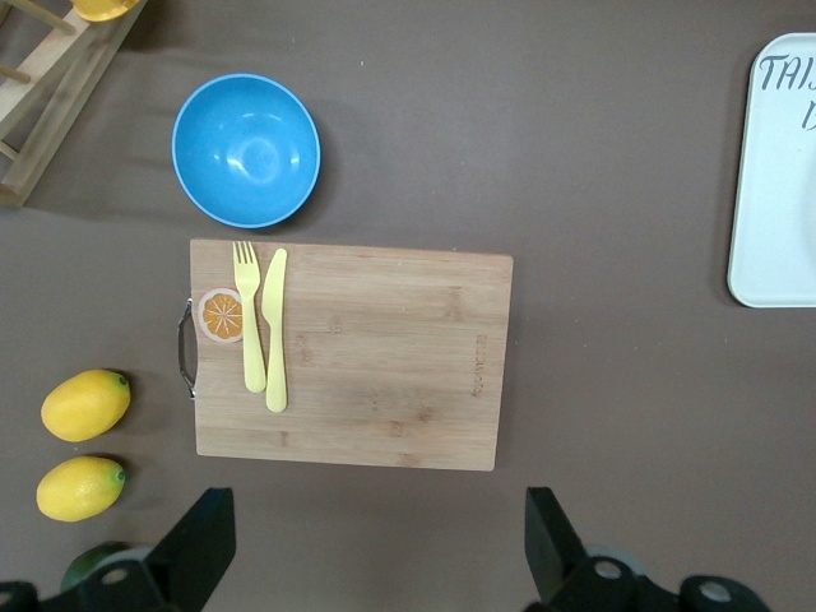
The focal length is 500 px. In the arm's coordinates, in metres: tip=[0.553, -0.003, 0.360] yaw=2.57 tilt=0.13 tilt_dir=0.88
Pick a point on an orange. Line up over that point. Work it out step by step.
Orange: pixel (219, 318)
Going straight down, the gripper lands at: (406, 299)
Offset right in the image ~ -0.193 m
Offset up in the image ~ -0.015 m
Image right, in the arm's axes = (cos(yaw), sin(yaw)) = (cos(2.57), sin(2.57)) = (-0.841, 0.541)
Image up, in the arm's axes = (-sin(yaw), cos(yaw)) = (-0.541, -0.841)
Move = offset right * image right + offset up * image up = -0.193 * (-0.841, 0.541) + (-0.015) * (-0.541, -0.841) = (0.170, -0.092) m
New position = tip + move = (0.553, -0.003) + (0.170, -0.092) = (0.723, -0.095) m
Length of the move = sqrt(0.170**2 + (-0.092)**2) = 0.193 m
Lined up before moving (within 0.02 m)? 0.193 >= 0.02, so no
